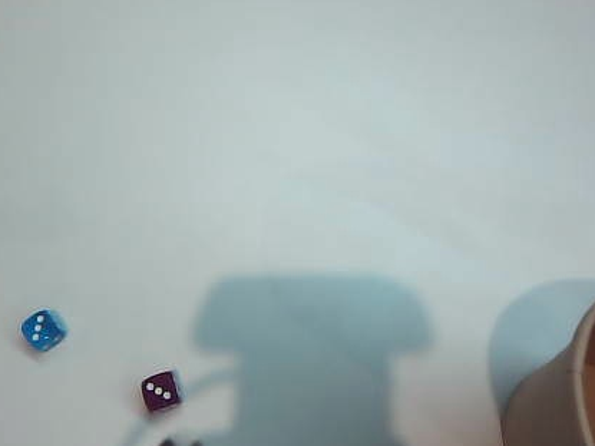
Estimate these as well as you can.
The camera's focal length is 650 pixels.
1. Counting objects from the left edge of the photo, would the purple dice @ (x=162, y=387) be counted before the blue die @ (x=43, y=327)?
No
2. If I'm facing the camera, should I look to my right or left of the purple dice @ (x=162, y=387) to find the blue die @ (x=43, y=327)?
Right
